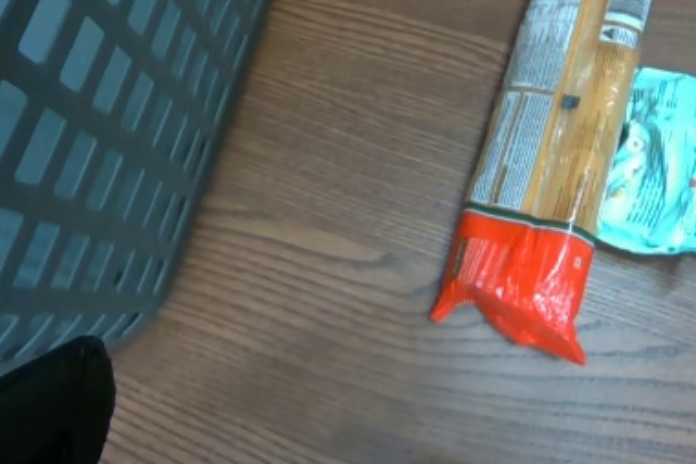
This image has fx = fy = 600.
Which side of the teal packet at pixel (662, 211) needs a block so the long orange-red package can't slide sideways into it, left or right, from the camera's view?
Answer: Left.
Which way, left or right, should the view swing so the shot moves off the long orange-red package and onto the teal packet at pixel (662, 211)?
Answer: Right.
